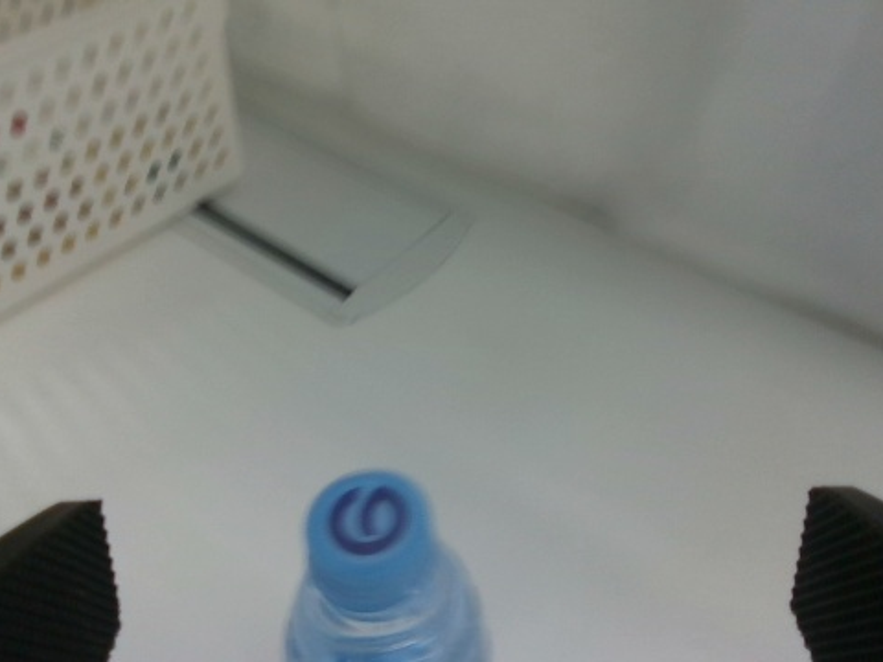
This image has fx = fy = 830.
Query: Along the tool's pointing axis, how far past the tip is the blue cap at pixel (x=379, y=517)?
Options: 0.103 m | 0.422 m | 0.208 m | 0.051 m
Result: 0.103 m
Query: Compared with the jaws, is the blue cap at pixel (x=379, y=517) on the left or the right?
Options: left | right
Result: left
